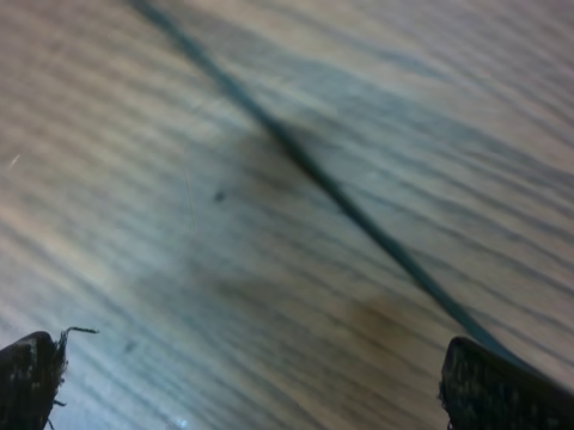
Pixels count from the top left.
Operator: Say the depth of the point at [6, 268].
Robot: 0.134 metres
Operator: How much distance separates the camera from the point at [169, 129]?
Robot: 0.133 metres
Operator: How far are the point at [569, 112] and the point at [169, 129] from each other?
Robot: 0.136 metres
